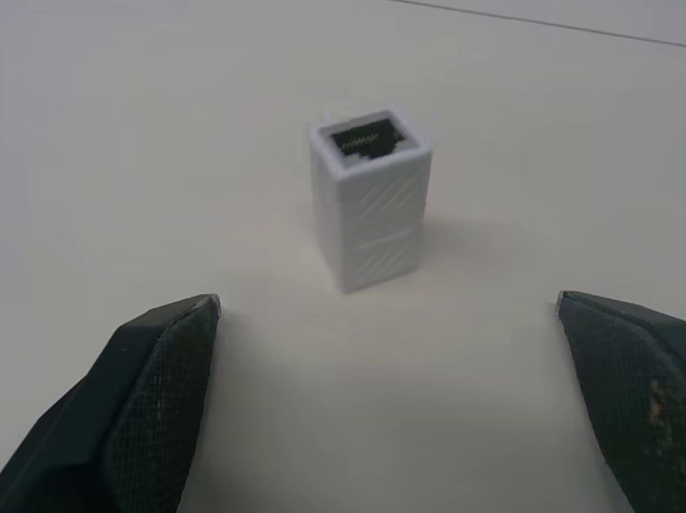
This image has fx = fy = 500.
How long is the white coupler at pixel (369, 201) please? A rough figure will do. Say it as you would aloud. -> Four centimetres.
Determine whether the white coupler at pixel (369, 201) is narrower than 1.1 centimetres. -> No.
